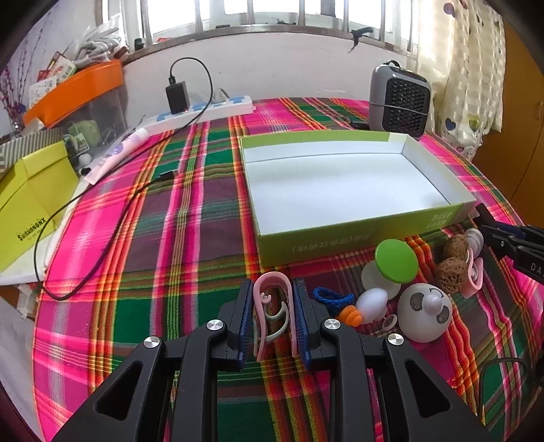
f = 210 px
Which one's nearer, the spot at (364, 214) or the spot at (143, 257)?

the spot at (143, 257)

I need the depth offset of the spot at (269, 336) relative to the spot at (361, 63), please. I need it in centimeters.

approx. -34.1cm

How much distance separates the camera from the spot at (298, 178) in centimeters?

approx. 21.6cm

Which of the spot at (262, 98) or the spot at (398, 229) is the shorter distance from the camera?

the spot at (398, 229)

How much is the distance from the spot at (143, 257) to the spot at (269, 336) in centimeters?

approx. 12.8cm

